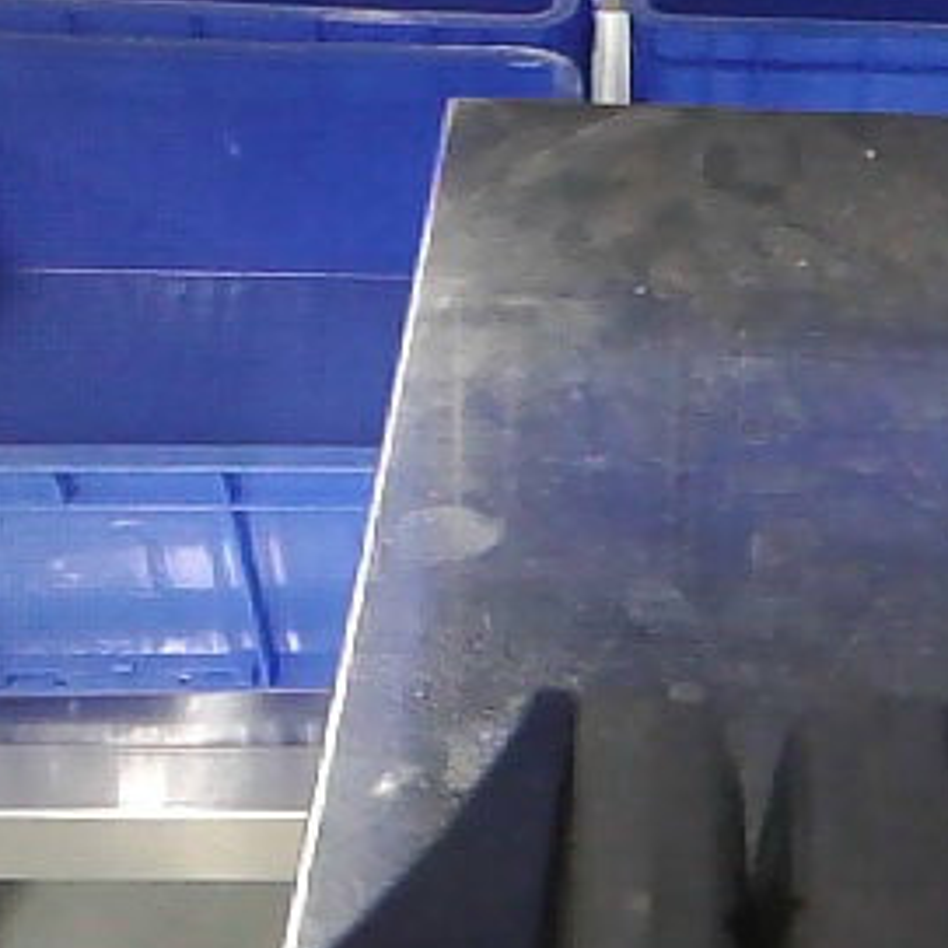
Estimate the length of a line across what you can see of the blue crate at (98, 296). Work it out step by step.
Actual size ≈ 34.1 cm
Opposite edges: (90, 691), (104, 44)
Apparent size = √((104 - 90)² + (691 - 44)²) = 647 px
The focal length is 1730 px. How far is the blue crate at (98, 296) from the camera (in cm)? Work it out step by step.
Depth = focal length × actual size / apparent size = 1730 × 34.1 / 647 = 91.2 cm
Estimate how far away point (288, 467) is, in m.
0.71
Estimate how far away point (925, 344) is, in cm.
42.9
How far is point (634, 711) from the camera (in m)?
0.11
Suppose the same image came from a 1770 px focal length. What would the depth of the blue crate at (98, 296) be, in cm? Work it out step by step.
Depth = focal length × actual size / apparent size = 1770 × 34.1 / 647 = 93.3 cm
